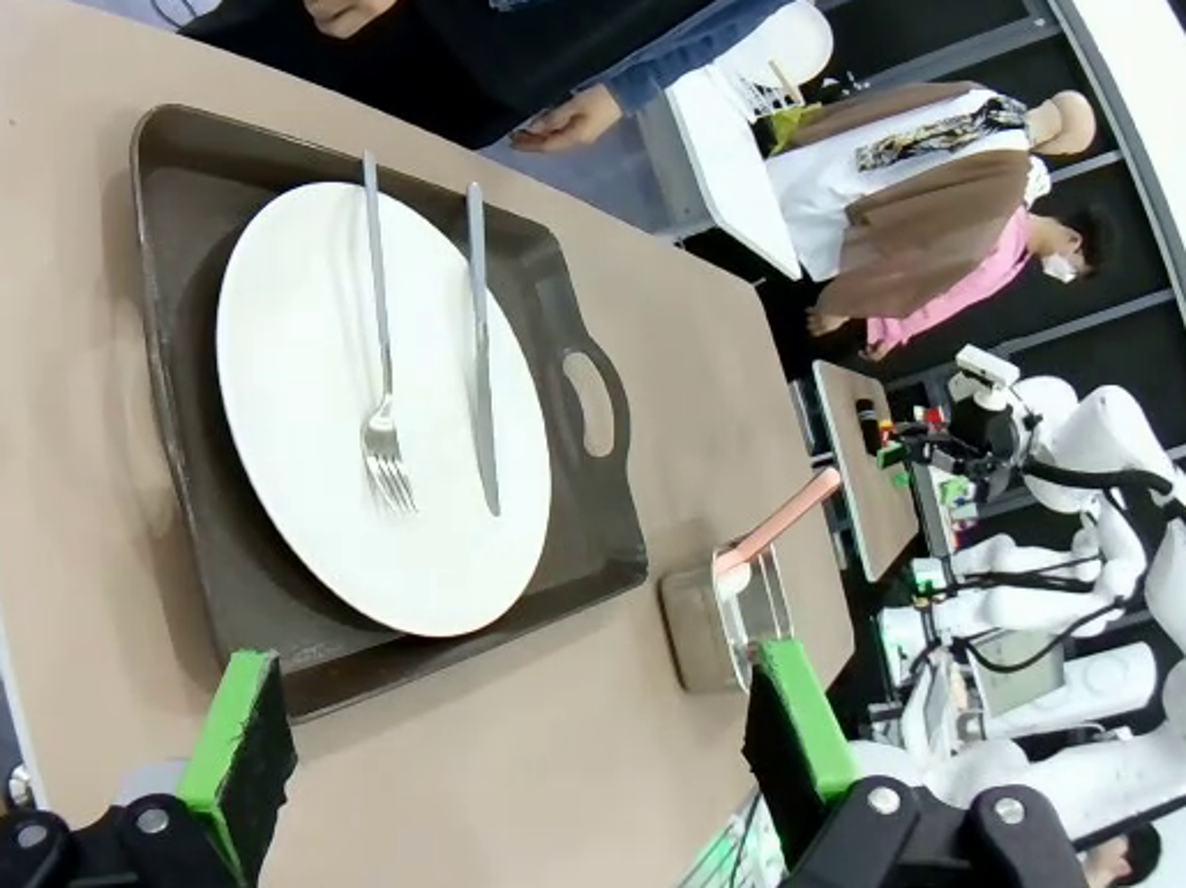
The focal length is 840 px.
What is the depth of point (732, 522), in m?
0.87
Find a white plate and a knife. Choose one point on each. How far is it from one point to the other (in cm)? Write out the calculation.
White plate: at (444, 570), depth: about 44.0 cm
Knife: at (474, 190), depth: about 53.7 cm
Offset across the image: about 23.4 cm
Depth offset = 53.7 - 44.0 = 9.7 cm
Total distance = sqrt(offset across the image^2 + depth offset^2) = sqrt(23.4^2 + 9.7^2) = 25.3 cm
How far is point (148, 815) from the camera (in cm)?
9.4
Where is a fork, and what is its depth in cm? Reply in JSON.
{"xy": [381, 444], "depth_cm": 43.4}
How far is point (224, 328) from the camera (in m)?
0.36
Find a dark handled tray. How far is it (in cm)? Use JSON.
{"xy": [208, 169], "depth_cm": 39.7}
